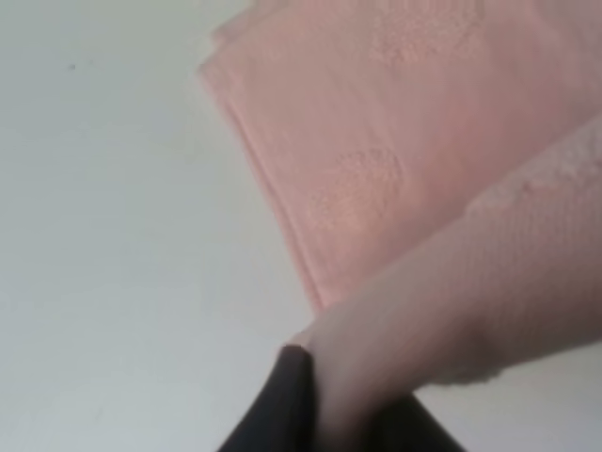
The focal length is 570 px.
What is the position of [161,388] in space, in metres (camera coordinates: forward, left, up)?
(0.202, 0.051, -0.056)

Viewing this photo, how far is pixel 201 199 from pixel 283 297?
0.146ft

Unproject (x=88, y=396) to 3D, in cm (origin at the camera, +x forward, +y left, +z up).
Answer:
(20.6, 7.8, -6.0)

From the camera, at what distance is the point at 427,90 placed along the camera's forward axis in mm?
171

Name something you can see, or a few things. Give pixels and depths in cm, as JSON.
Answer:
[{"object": "pink towel", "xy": [395, 142], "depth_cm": 17.3}]

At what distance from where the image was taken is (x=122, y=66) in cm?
20.4

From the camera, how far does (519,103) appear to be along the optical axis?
0.548 feet

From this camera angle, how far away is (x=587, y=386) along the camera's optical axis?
173 millimetres

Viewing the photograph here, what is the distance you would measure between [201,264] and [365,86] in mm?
82

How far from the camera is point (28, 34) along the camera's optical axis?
21.1 centimetres

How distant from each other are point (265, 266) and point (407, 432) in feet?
0.375

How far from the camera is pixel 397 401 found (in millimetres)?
95

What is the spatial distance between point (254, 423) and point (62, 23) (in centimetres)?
17.8

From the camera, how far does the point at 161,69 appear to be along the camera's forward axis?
20.2 cm

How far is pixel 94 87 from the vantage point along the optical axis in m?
0.206
